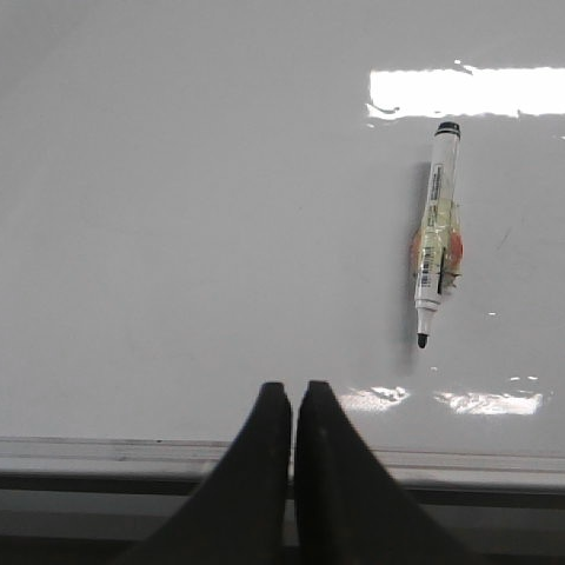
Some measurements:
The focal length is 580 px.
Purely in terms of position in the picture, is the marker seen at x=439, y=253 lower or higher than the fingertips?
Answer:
higher
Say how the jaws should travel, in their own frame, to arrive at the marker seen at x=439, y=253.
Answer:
right: 8.7 centimeters; down: 4.2 centimeters; forward: 21.6 centimeters
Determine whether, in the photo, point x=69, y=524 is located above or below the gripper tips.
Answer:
below
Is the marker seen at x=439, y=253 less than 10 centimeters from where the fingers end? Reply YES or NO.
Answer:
NO
